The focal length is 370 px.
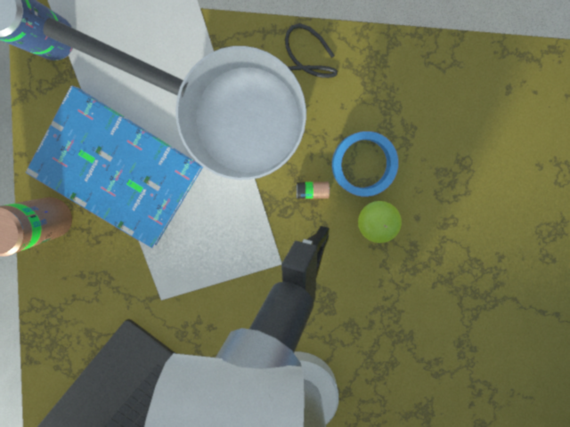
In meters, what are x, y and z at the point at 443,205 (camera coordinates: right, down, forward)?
(0.257, -0.012, 0.603)

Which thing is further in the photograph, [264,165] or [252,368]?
[264,165]

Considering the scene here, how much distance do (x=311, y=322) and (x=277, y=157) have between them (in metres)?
0.283

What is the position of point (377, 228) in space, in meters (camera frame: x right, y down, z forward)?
(0.136, 0.022, 0.549)

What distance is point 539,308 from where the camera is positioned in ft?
2.068

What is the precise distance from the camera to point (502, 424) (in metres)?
0.665

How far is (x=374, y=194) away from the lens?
0.576 meters

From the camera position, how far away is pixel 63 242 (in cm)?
61.2

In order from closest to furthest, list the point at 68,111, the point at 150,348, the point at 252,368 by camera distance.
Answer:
the point at 252,368, the point at 68,111, the point at 150,348

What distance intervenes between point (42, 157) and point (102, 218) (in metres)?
0.127

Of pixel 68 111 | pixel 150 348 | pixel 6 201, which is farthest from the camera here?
pixel 6 201

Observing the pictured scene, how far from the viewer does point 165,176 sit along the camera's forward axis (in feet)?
1.879

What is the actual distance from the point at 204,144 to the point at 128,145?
11.3 cm

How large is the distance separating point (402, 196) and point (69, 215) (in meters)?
0.533

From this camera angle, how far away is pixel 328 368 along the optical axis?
632 millimetres

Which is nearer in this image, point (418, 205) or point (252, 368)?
point (252, 368)

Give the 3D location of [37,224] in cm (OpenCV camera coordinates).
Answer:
(-34.4, 1.5, 51.8)

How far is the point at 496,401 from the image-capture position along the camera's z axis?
65.8 centimetres

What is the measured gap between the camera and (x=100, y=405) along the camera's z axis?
2.116 feet

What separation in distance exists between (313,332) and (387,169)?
300mm

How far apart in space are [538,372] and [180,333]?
624 millimetres

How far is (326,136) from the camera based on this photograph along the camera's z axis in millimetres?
586
